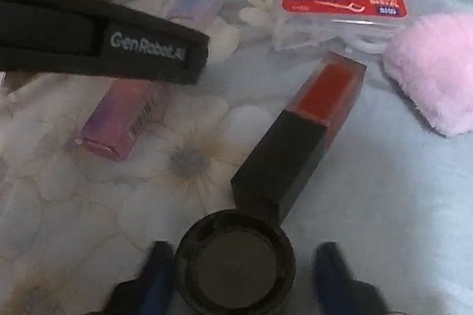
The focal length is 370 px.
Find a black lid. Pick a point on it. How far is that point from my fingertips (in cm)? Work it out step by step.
Where the fingertips would meet: pixel (242, 254), depth ~ 12.9 cm
Black lid: pixel (233, 258), depth ~ 12.2 cm
Forward = object depth - fingertip depth = 12.2 - 12.9 = -0.7 cm
Right of the fingertips ~ -0.3 cm
Down from the fingertips ~ 0.0 cm
Total distance = sqrt(forward**2 + right**2 + down**2) = sqrt((-0.7)**2 + (-0.3)**2 + 0.0**2) = 0.8 cm
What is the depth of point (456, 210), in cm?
13.8
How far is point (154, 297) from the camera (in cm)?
9.8
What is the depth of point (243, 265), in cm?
12.1
